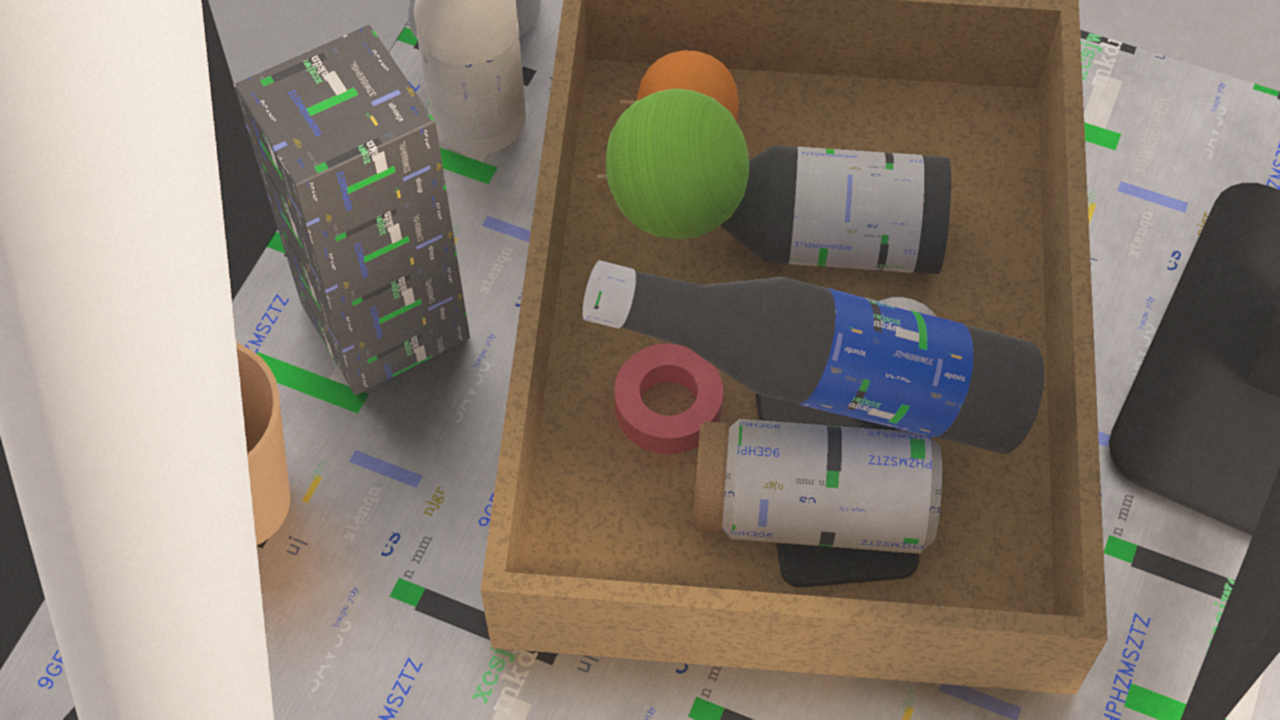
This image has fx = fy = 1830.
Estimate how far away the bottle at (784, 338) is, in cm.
92.3
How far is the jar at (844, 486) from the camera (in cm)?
91.9
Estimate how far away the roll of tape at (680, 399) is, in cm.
99.2
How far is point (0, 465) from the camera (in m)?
1.50
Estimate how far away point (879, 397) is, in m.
0.91
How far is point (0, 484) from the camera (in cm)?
150.6
